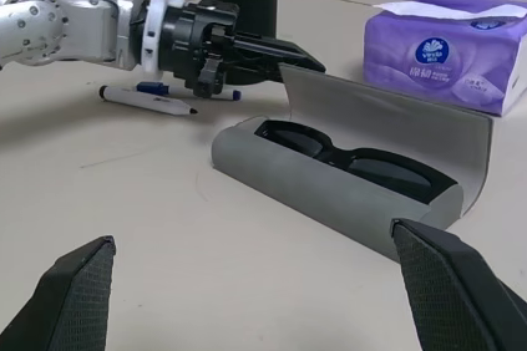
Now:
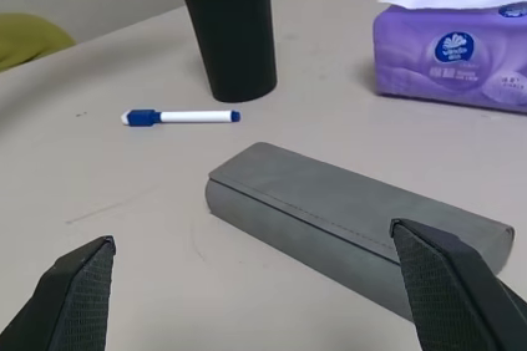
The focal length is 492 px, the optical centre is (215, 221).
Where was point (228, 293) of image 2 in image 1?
[229, 226]
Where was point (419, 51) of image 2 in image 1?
[402, 52]
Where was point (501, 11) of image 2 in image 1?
[473, 23]
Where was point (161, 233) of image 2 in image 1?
[169, 180]
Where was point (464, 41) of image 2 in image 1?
[440, 46]
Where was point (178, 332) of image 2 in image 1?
[185, 252]
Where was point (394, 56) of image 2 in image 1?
[381, 55]
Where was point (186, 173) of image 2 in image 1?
[191, 136]
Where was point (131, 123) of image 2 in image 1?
[140, 91]
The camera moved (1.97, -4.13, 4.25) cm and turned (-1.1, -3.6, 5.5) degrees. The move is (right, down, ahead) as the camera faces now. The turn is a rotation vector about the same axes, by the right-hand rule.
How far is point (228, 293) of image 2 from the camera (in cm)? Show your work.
In image 1: (229, 226)
Lens distortion: small
Without the rotation = (229, 226) rotated by (1.1, 3.6, -5.5) degrees = (260, 214)
Parallax in y = 214 - 293 = -79 px
Pixels from centre = 214 - 221 = -7 px
Depth = (focal length * move down - pixels from centre * move ahead) / parallax = (492 * (-4.13) - (-7) * 4.25) / (-79) = (-2031.96 - (-29.75)) / (-79) = -2002.21 / (-79) = 25.3 cm
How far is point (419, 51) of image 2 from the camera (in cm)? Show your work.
In image 1: (402, 52)
Lens distortion: small
Without the rotation = (402, 52) rotated by (1.1, 3.6, -5.5) degrees = (421, 18)
Parallax in y = 18 - 51 = -33 px
Pixels from centre = 18 - 221 = -203 px
Depth = (focal length * move down - pixels from centre * move ahead) / parallax = (492 * (-4.13) - (-203) * 4.25) / (-33) = (-2031.96 - (-862.75)) / (-33) = -1169.21 / (-33) = 35.4 cm
